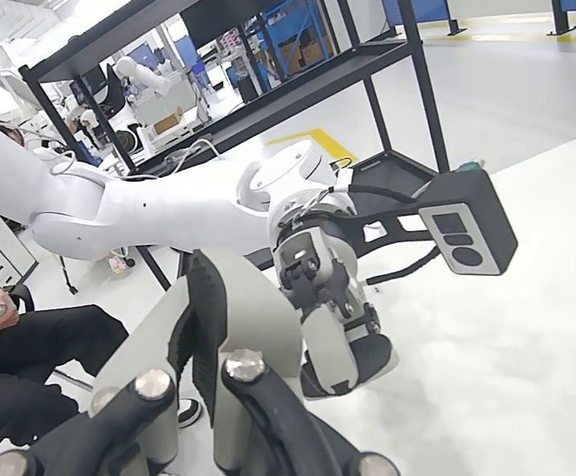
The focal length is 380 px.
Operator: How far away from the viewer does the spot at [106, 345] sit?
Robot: about 797mm
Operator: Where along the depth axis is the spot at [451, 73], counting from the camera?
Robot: about 2417mm
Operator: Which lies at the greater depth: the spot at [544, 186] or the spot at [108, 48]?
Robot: the spot at [108, 48]
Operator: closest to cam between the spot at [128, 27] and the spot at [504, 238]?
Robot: the spot at [504, 238]
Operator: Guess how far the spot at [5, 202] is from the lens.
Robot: about 384mm
